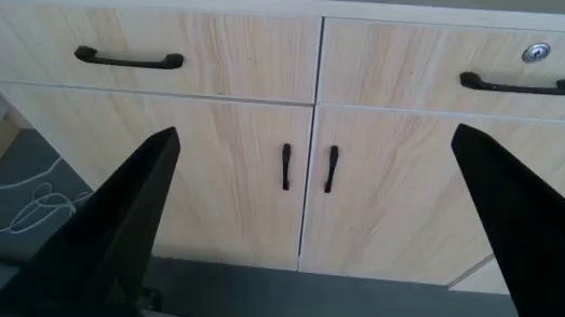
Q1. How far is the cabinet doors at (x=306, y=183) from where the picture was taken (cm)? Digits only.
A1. 65.1

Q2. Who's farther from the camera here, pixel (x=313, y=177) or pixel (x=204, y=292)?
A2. pixel (x=204, y=292)

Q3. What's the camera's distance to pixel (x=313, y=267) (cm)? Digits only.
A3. 113.2

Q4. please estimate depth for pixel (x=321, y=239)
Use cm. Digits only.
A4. 90.7

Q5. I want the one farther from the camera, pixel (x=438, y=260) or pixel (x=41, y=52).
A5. pixel (x=438, y=260)

